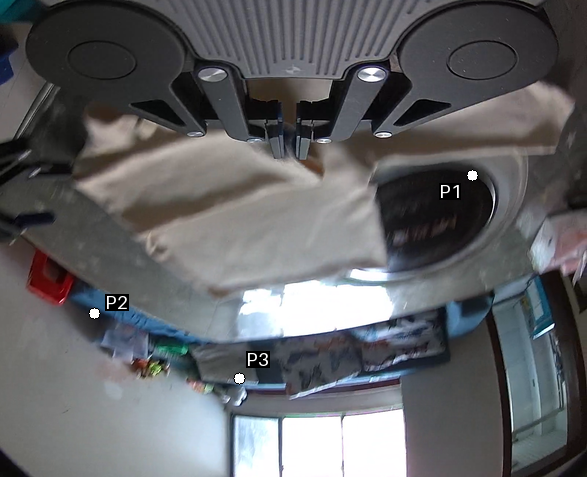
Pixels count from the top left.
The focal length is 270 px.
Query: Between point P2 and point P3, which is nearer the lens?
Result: Point P2.
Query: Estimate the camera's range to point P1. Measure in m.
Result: ~0.24 metres.
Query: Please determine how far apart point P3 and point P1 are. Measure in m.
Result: ~2.33 metres.
